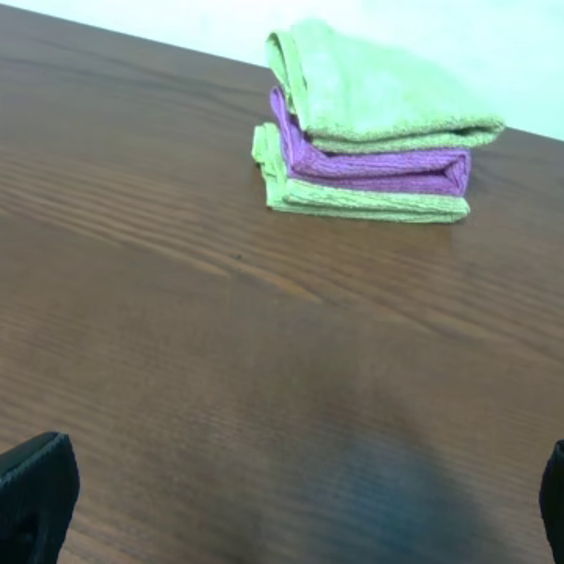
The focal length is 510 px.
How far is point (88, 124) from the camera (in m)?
0.442
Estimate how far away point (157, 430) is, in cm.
24.6
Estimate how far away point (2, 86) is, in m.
0.468
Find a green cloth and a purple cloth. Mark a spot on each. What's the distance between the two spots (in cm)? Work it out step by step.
Green cloth: pixel (376, 102), depth: about 35.1 cm
Purple cloth: pixel (430, 171), depth: about 37.7 cm
Gap across the image: about 6.0 cm
Depth gap = 37.7 - 35.1 = 2.6 cm
Distance = sqrt(gap across the image^2 + depth gap^2) = sqrt(6.0^2 + 2.6^2) = 6.5 cm
